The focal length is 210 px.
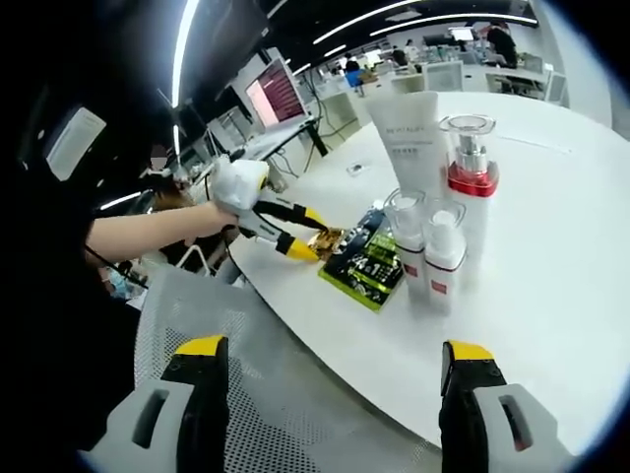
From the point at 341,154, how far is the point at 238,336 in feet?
1.816

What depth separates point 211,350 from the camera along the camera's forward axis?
0.265ft

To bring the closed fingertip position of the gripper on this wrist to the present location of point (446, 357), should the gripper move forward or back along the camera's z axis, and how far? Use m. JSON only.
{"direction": "back", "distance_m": 0.043}

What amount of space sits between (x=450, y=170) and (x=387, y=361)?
0.180 m

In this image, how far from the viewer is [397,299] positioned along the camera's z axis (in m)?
0.220

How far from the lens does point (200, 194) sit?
1518 mm

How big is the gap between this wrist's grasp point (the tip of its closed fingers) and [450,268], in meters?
0.084

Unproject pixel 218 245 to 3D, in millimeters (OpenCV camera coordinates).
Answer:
(-881, 9, 1480)

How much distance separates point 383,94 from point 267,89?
2.176 m

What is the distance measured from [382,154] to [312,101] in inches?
135.05

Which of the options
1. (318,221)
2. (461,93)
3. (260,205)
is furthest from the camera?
(461,93)

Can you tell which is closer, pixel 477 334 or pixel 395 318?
pixel 477 334

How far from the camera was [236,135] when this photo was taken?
4.035m

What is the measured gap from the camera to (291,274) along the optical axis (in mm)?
328

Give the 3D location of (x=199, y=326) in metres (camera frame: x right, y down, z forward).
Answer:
(-0.159, 0.100, 0.203)

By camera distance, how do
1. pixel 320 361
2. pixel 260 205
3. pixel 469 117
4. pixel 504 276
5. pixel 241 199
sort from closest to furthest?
pixel 469 117 → pixel 504 276 → pixel 320 361 → pixel 241 199 → pixel 260 205

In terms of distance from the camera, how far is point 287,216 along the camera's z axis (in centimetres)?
34.2

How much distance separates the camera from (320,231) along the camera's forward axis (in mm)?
363

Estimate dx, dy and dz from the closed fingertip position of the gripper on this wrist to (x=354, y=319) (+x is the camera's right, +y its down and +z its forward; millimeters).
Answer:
(19, 31, 100)

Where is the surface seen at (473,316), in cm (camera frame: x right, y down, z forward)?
(14.6, 7.2, 16.2)

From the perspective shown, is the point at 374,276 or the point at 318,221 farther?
the point at 318,221

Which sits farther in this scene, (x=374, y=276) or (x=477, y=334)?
(x=374, y=276)

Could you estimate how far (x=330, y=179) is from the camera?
495mm

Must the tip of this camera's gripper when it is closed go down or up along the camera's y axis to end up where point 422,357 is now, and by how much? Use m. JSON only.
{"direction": "down", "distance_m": 0.053}

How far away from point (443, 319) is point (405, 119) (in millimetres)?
186

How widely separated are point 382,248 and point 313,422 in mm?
237

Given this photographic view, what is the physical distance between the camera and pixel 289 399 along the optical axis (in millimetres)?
186
